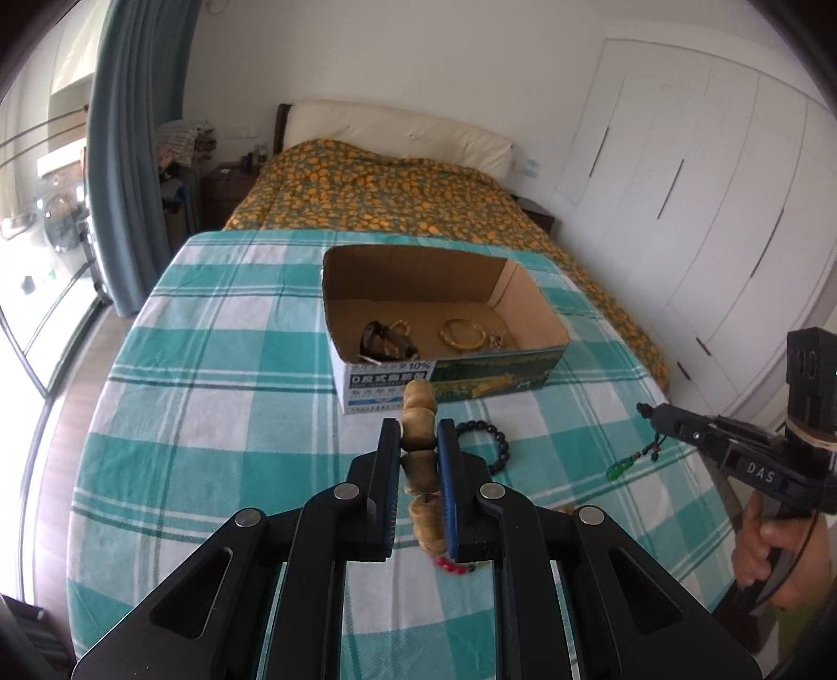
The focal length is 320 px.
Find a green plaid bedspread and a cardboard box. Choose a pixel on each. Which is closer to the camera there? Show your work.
Green plaid bedspread: pixel (219, 414), depth ≈ 29.1 cm
Cardboard box: pixel (422, 286), depth ≈ 48.5 cm
Comparison: 29.1 < 48.5
Closer to the camera: green plaid bedspread
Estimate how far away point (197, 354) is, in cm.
33.6
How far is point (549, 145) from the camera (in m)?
2.231
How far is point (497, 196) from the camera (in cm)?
203.2
